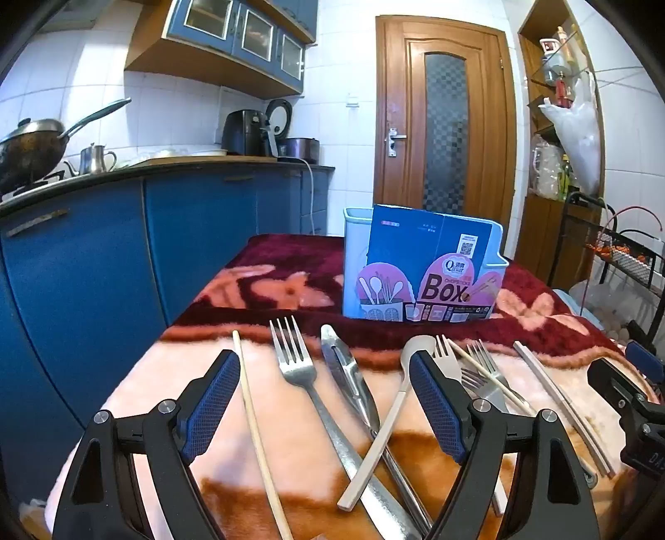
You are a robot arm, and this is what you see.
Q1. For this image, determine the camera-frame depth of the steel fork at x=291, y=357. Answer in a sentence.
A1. The steel fork at x=291, y=357 sits about 0.20 m away.

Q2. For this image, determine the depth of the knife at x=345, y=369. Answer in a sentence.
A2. The knife at x=345, y=369 sits about 0.19 m away.

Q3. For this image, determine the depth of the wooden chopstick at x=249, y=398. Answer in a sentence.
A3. The wooden chopstick at x=249, y=398 sits about 0.16 m away.

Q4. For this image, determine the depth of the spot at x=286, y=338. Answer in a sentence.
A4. The spot at x=286, y=338 sits about 0.22 m away.

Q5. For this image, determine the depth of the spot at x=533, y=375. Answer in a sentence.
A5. The spot at x=533, y=375 sits about 0.17 m away.

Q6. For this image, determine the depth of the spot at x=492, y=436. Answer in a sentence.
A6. The spot at x=492, y=436 sits about 0.05 m away.

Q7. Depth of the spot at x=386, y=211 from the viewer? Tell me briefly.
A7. 0.21 m from the camera.

